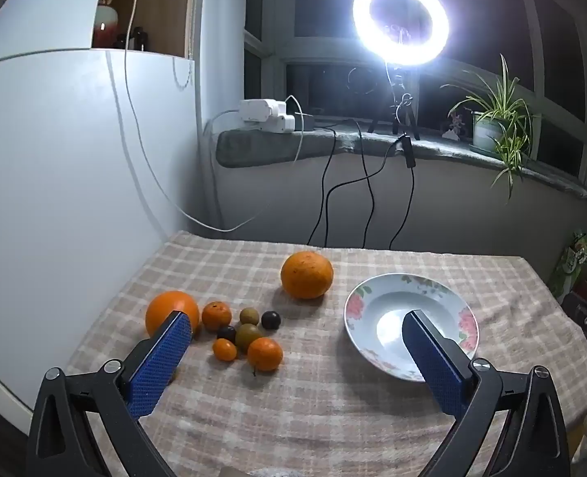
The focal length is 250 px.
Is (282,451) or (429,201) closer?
(282,451)

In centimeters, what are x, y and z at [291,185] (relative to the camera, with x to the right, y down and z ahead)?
(-0.5, -12.1, 56.4)

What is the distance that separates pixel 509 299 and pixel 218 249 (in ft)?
1.762

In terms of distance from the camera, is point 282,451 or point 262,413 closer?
point 282,451

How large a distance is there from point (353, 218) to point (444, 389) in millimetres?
531

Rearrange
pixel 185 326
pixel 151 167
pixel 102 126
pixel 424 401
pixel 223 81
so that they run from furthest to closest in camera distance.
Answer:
pixel 223 81 > pixel 151 167 > pixel 102 126 > pixel 424 401 > pixel 185 326

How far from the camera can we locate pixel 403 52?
455 mm

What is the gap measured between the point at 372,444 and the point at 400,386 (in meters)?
0.074

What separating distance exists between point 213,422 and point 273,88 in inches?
50.93

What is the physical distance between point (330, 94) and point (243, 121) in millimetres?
759

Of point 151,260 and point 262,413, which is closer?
point 262,413

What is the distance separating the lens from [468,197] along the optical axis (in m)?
0.492

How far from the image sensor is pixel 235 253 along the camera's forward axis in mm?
444

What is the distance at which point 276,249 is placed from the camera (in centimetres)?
45.3

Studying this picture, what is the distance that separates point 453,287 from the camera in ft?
1.141

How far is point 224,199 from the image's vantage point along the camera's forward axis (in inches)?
24.27

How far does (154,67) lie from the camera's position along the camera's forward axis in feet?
1.100

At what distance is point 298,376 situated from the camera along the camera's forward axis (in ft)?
0.769

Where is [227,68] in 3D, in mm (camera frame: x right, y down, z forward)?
(-195, -499, 596)

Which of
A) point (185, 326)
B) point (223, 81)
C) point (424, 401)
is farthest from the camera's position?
point (223, 81)

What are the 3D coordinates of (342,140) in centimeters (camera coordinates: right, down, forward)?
(10.2, -20.6, 49.4)

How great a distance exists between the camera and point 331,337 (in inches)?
11.16

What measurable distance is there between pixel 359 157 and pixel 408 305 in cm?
32.8
